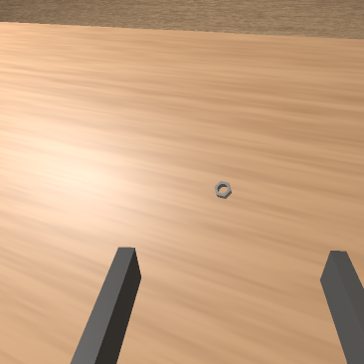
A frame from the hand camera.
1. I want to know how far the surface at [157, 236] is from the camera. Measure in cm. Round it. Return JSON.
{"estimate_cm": 18}
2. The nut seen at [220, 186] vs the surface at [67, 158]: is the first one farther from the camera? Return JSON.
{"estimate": false}
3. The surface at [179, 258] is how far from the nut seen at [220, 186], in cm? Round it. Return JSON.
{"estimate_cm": 5}
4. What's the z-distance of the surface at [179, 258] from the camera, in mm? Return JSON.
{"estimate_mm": 168}
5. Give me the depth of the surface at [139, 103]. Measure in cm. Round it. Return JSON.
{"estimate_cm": 23}
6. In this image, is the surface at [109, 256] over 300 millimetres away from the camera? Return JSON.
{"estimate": false}
